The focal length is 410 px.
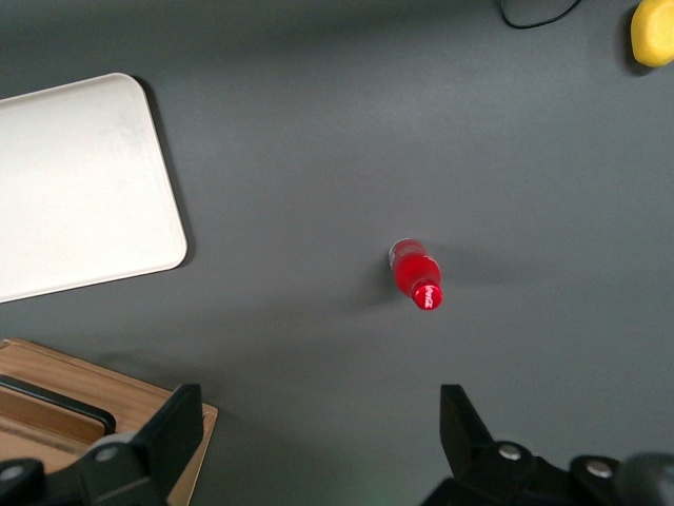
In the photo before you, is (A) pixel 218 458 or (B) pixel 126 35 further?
(A) pixel 218 458

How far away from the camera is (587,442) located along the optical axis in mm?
632

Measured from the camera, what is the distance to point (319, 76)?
0.529 meters

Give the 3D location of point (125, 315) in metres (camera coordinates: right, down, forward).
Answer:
(-0.325, 0.093, 0.607)

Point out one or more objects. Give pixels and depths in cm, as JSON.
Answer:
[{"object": "cabinet", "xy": [74, 405], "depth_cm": 50.9}]

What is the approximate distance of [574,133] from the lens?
53.7 centimetres

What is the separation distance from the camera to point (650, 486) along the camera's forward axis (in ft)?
0.302

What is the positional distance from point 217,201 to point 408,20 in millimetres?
346

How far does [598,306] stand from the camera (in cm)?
58.6

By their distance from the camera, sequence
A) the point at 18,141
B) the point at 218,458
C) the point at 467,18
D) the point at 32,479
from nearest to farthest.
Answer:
the point at 32,479
the point at 467,18
the point at 18,141
the point at 218,458

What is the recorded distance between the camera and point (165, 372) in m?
0.626

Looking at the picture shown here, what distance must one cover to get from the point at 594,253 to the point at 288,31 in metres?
0.516

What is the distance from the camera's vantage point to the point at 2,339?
24.39 inches

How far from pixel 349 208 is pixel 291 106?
15.5cm

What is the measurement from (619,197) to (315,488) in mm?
639

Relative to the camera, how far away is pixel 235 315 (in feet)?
1.975

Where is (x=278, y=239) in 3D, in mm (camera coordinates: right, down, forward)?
(-89, -20, 576)

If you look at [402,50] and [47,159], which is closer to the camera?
[402,50]
